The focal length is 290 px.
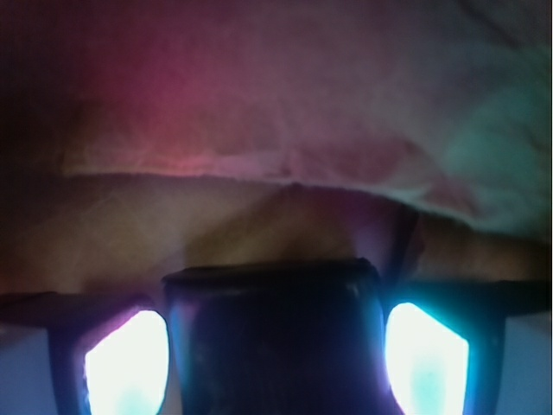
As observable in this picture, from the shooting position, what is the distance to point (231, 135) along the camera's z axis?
0.298 feet

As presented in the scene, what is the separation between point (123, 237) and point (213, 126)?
4.7 centimetres

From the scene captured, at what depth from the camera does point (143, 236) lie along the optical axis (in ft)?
0.31

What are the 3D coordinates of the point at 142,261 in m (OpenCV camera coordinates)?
(-0.040, 0.017, 0.093)

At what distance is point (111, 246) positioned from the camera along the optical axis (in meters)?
0.09

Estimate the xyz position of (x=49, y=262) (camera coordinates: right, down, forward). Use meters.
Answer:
(-0.072, 0.017, 0.092)

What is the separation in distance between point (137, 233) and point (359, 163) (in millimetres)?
75

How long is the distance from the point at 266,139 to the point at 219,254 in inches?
1.55

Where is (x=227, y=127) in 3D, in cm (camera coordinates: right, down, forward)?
(-1.1, -2.7, 9.0)

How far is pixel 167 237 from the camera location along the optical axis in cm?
9.4

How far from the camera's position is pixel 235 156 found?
9.0 centimetres

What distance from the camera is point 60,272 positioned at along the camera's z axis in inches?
3.61

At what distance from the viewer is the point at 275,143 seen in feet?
0.30

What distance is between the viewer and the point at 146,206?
0.09 meters

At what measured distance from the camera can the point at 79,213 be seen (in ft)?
0.31
